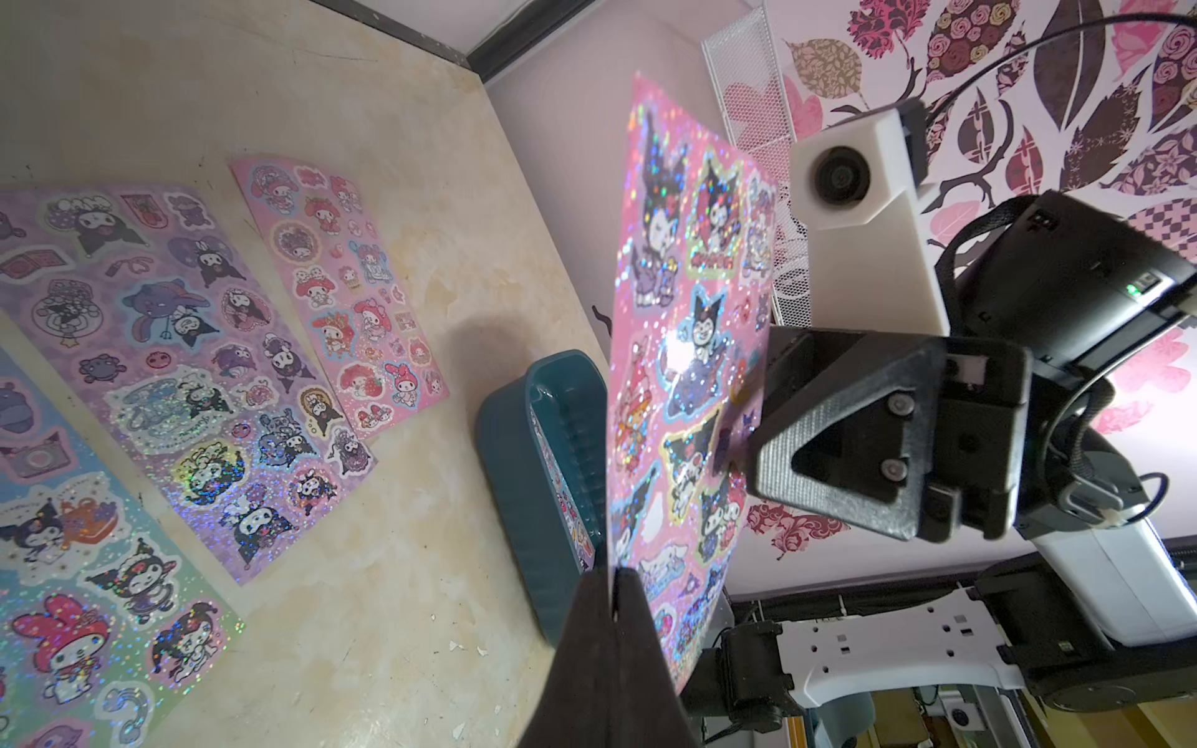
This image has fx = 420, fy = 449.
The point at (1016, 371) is 30.8 cm above the table.
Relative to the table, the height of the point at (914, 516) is 26.6 cm.
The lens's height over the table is 24.0 cm.
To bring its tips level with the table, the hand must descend 18.9 cm.
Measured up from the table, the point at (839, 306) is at 27.0 cm.
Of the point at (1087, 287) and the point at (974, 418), the point at (974, 418) is lower.
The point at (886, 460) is 26.2 cm above the table.
